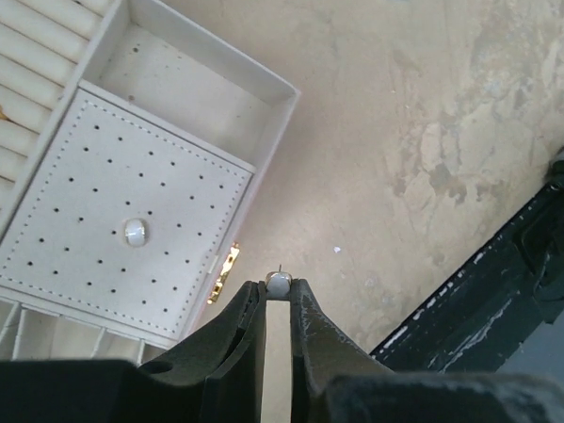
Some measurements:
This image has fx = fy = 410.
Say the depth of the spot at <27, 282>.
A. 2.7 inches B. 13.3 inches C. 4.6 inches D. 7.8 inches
D. 7.8 inches
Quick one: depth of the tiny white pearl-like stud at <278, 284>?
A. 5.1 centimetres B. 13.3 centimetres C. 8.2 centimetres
B. 13.3 centimetres
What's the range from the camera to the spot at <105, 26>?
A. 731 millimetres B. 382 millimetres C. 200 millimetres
C. 200 millimetres
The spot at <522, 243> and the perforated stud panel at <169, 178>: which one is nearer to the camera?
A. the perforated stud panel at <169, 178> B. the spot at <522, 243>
A. the perforated stud panel at <169, 178>
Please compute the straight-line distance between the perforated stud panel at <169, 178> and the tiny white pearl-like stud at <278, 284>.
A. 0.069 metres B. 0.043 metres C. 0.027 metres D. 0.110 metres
D. 0.110 metres
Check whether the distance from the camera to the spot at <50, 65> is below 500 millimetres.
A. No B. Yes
B. Yes
